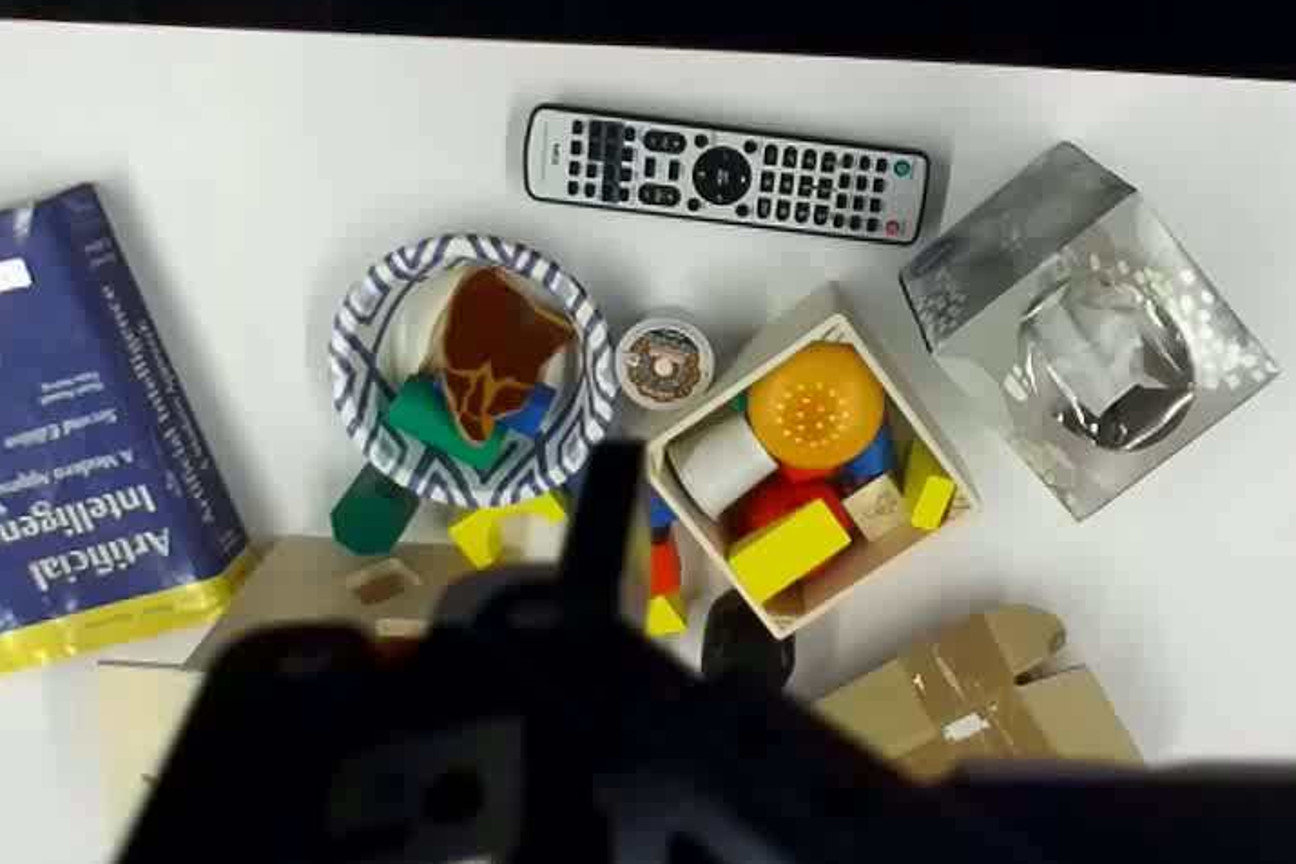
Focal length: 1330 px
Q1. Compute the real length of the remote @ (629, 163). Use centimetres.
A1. Around 20.7 cm long.

